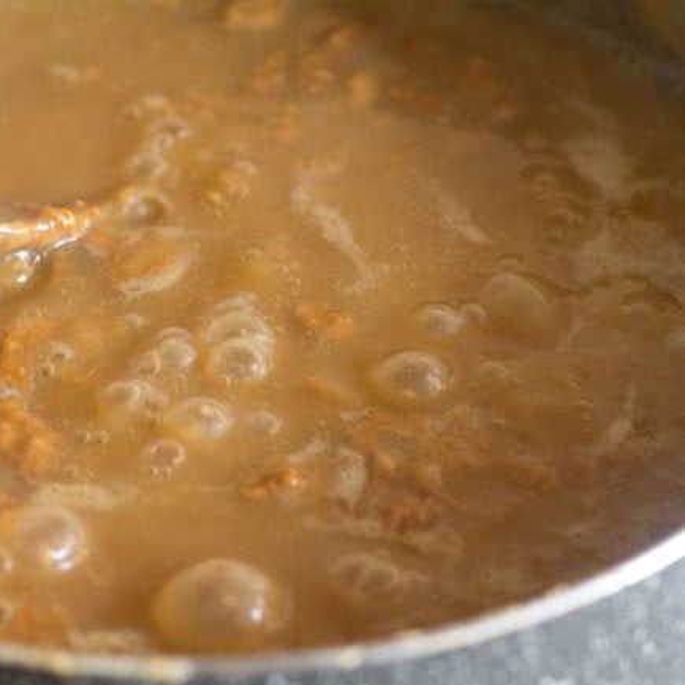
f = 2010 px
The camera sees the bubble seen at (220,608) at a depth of 0.360m.
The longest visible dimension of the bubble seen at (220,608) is 0.024m.
